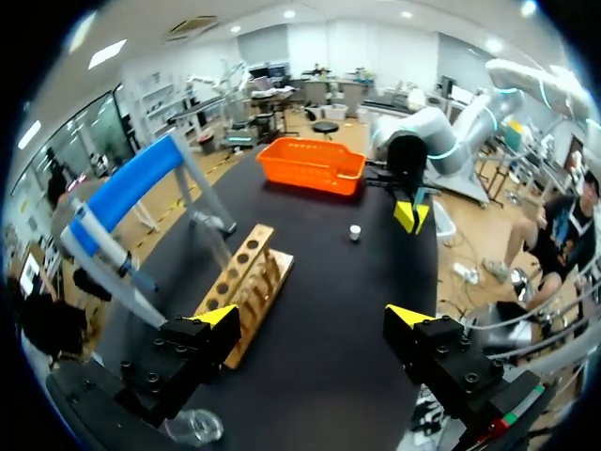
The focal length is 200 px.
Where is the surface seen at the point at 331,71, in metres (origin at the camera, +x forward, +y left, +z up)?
(3.325, -0.451, 3.647)

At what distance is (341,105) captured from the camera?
3.095 metres

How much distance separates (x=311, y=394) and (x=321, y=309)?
0.493ft

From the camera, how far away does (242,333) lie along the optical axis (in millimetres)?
288

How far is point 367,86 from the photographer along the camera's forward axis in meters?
2.839

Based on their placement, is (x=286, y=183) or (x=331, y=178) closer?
(x=331, y=178)

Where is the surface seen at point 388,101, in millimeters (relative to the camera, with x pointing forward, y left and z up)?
(1460, -728, 1263)

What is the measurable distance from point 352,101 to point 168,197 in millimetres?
3392

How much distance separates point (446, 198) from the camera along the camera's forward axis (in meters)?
1.687

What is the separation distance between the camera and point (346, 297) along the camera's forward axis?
1.128 ft

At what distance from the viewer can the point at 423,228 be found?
0.443 meters

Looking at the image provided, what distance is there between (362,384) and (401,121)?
1.809 feet

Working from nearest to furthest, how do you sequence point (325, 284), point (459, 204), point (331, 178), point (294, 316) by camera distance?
1. point (294, 316)
2. point (325, 284)
3. point (331, 178)
4. point (459, 204)

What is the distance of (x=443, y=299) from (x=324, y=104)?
371.6cm

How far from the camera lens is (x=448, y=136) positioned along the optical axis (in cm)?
33.0

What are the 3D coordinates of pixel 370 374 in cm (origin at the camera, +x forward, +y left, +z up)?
(25.0, -9.4, -22.0)

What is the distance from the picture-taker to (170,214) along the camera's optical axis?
1721 millimetres

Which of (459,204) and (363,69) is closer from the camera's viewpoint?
(459,204)

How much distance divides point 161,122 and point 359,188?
4.676m

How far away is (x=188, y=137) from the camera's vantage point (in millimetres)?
3436

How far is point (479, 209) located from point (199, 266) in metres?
2.435

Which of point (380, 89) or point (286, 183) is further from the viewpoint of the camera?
point (380, 89)

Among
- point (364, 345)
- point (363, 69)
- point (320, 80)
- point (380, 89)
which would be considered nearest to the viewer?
point (364, 345)
